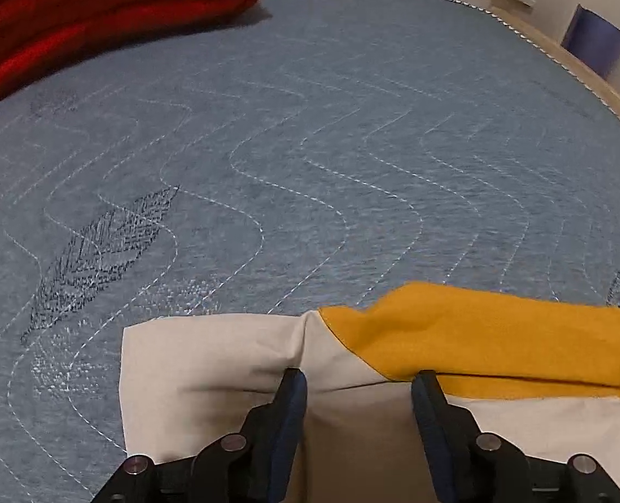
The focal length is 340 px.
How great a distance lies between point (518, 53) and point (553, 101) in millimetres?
262

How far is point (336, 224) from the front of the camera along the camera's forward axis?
0.207 meters

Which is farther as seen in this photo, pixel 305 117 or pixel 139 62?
pixel 139 62

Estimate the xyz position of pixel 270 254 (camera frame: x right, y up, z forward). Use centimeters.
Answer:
(-2.2, -0.1, 18.8)

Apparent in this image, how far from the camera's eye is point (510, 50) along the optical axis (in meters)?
0.577

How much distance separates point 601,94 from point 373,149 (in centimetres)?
78.3

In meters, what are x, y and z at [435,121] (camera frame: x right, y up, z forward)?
(0.124, 0.137, 0.312)

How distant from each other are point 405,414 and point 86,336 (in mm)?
163

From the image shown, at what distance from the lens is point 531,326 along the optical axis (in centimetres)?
13.7

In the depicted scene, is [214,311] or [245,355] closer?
[245,355]

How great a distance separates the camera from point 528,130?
0.343 m

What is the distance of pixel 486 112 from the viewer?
0.347 m

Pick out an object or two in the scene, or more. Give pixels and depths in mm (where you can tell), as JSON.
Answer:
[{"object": "purple box", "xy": [595, 39]}, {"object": "grey quilted bed cover", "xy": [302, 137], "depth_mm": 263}]

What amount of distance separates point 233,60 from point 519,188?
35.4 cm

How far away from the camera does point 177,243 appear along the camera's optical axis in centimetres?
18.8

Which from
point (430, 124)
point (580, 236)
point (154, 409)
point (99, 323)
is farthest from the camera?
point (430, 124)

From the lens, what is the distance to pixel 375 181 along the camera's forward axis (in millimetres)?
236

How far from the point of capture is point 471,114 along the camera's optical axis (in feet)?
1.103
